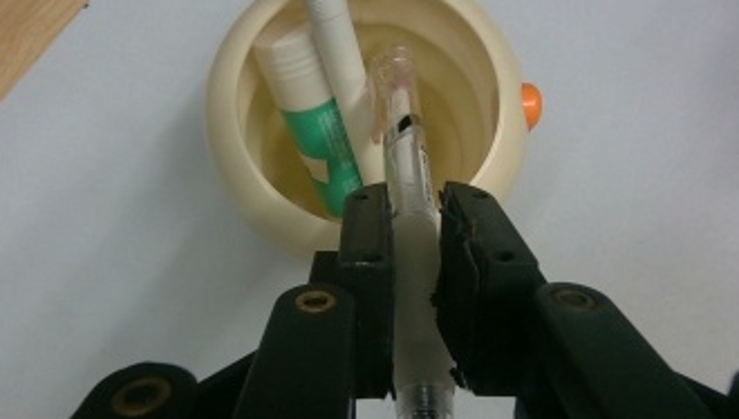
Operator: Point (x=690, y=334) is how far from the camera? Tell me briefly.
Robot: The scene depth at point (x=690, y=334) is 9.4 inches.
Operator: In the actual world, point (x=487, y=19) is how far from the cream holder at pixel (x=242, y=142)? Use a full sentence.
Robot: The real-world distance between point (x=487, y=19) and the cream holder at pixel (x=242, y=142) is approximately 3.3 inches.
Operator: Say the depth of the cream holder at pixel (x=242, y=142). Use a full sentence.
Robot: From the look of it, the cream holder at pixel (x=242, y=142) is 5.5 inches from the camera.
Operator: Tell me the distance from the viewpoint to point (x=695, y=142). Tell me briefly.
Robot: From the lens, point (x=695, y=142) is about 9.9 inches away.
